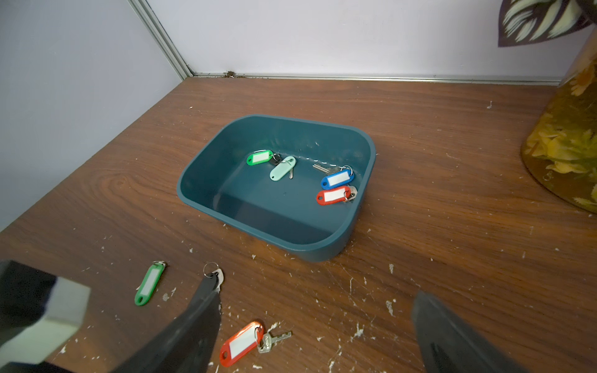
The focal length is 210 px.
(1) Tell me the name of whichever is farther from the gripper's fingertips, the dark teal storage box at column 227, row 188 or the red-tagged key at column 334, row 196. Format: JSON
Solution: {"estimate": "dark teal storage box"}
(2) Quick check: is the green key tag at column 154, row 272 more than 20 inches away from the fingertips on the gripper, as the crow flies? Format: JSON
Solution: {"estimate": false}
